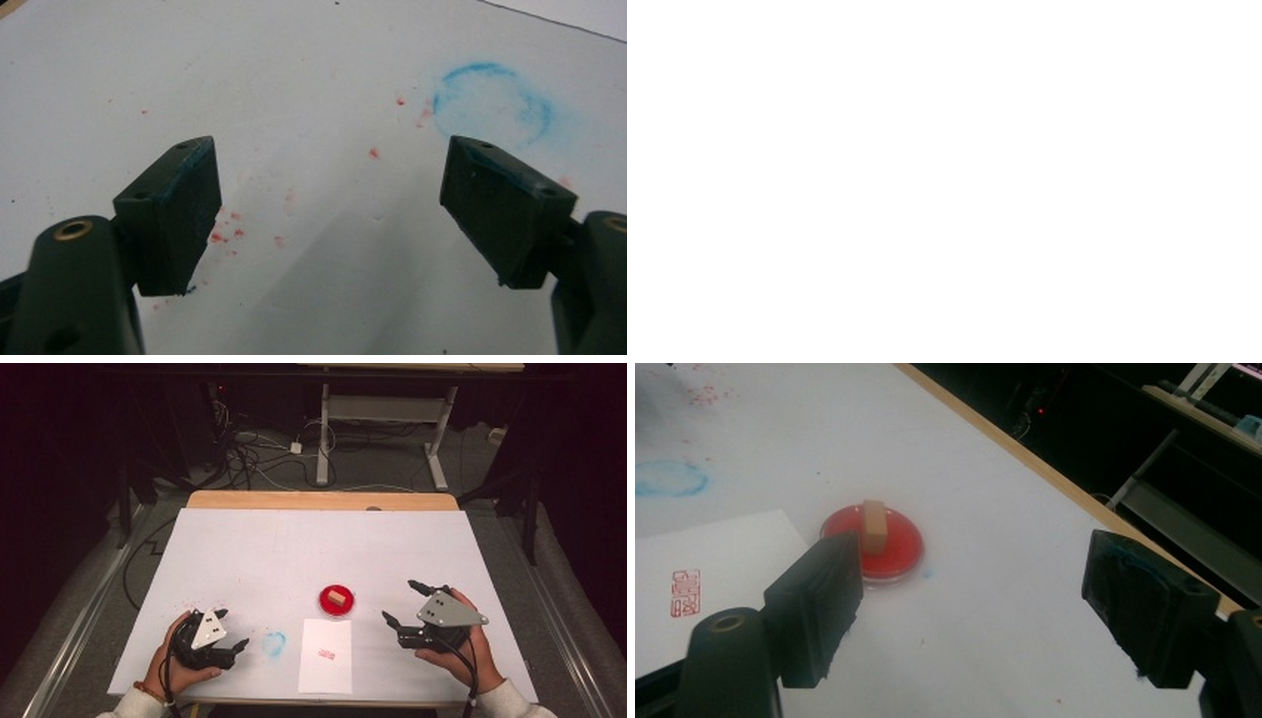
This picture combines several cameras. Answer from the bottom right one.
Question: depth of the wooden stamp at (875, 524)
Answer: about 22.4 cm

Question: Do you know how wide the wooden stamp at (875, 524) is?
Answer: about 1.7 cm

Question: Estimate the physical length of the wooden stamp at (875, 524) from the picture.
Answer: about 4.0 cm

